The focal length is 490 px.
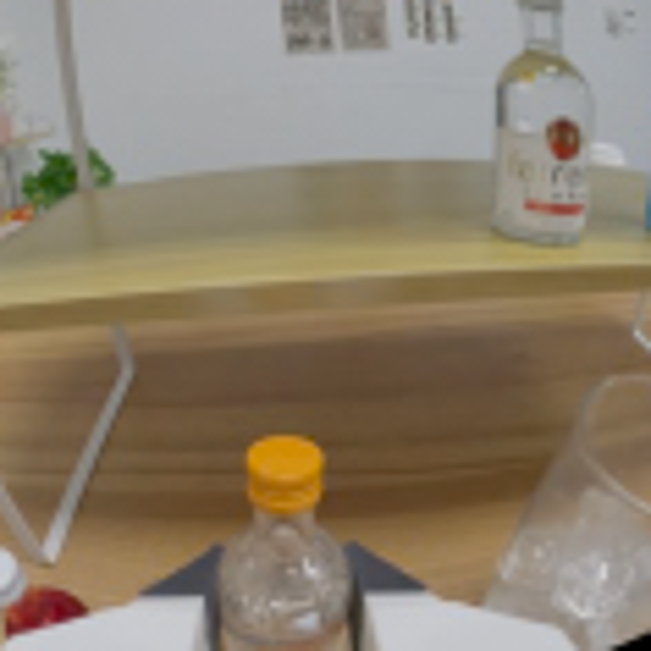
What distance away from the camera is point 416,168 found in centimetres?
28.7

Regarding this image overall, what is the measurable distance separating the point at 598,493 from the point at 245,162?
6.333 ft

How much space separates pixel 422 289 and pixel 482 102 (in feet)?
6.571

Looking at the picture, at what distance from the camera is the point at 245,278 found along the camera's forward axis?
0.470ft

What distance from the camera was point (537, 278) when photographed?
144 millimetres

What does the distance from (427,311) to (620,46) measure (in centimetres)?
224.5

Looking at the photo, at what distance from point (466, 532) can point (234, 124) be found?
183.8 centimetres

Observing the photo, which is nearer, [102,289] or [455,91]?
[102,289]

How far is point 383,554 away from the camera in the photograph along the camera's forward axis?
0.229 metres

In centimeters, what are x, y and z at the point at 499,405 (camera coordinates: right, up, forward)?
(12.7, -5.8, 33.3)

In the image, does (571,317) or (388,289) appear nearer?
(388,289)

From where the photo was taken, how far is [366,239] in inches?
6.64

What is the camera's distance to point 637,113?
1.834m

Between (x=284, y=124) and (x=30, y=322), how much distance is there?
1840 mm

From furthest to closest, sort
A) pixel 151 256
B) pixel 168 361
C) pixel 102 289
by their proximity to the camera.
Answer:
pixel 168 361 > pixel 151 256 > pixel 102 289

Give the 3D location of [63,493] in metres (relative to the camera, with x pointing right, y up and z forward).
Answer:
(-0.163, -0.109, 0.260)

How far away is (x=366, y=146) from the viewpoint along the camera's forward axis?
1.862m

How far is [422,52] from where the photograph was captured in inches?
66.61

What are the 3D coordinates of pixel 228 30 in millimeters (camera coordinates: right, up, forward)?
(-345, 1150, 1595)

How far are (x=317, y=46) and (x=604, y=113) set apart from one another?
137.4 cm

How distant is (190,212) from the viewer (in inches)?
8.59

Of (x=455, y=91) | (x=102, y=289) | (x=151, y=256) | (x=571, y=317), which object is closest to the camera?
(x=102, y=289)

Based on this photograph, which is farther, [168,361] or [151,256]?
[168,361]
